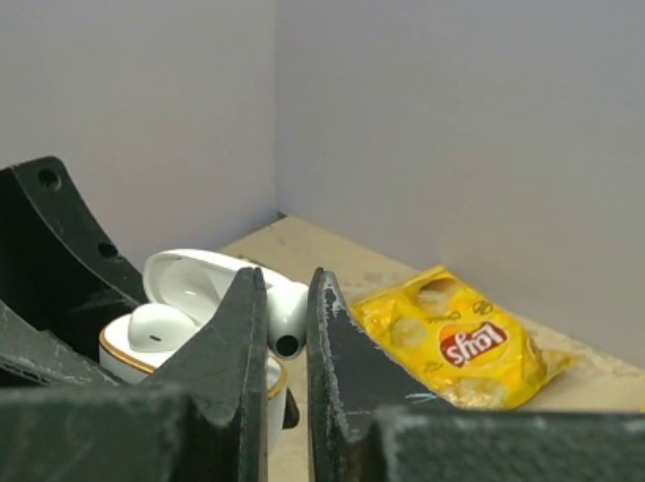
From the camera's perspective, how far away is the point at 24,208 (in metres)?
0.191

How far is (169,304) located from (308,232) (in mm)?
837

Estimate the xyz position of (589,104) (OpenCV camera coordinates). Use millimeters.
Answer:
(289, -149, 677)

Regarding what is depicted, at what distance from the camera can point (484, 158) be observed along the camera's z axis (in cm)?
78.5

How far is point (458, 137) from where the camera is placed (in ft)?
2.623

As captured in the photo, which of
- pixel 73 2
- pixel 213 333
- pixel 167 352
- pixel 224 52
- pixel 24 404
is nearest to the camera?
pixel 24 404

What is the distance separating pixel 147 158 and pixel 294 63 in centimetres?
27.2

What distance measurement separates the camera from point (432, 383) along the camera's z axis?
690 millimetres

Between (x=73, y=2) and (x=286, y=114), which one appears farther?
(x=286, y=114)

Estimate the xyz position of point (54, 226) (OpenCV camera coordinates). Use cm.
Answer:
(-8.4, -0.5, 19.0)

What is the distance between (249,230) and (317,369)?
979 millimetres

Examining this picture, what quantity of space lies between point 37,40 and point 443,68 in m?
0.487

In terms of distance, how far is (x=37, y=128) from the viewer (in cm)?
71.0

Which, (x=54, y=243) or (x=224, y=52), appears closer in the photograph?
(x=54, y=243)

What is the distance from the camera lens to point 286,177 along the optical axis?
1045 mm

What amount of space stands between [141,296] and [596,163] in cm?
63.0

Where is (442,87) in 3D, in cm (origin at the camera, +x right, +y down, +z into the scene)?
(15.2, -19.6, 78.9)

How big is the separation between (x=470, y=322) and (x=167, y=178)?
0.460 meters

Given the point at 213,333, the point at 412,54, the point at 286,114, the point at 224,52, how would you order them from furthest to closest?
1. the point at 286,114
2. the point at 224,52
3. the point at 412,54
4. the point at 213,333

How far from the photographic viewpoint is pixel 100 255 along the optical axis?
0.636 ft

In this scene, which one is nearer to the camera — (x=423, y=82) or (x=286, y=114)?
(x=423, y=82)

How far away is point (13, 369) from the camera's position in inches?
5.83

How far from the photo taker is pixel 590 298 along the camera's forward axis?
2.485 feet
